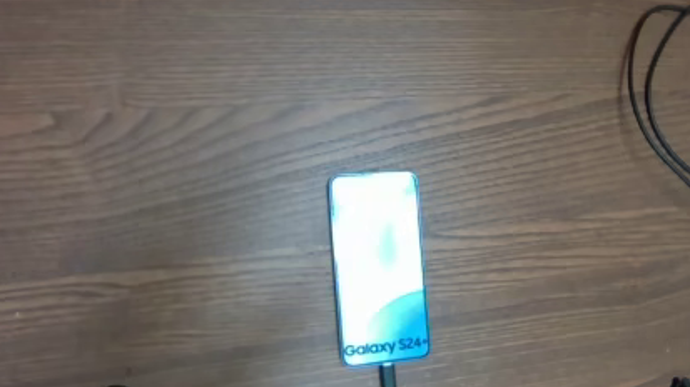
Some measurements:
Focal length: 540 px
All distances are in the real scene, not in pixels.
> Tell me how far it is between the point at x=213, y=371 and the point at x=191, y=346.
0.026 metres
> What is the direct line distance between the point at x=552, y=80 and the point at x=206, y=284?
0.363 metres
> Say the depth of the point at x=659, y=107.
0.528 metres
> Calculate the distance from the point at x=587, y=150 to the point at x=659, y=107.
0.101 metres
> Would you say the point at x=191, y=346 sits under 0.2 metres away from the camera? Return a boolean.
False
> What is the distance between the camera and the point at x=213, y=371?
0.426 metres
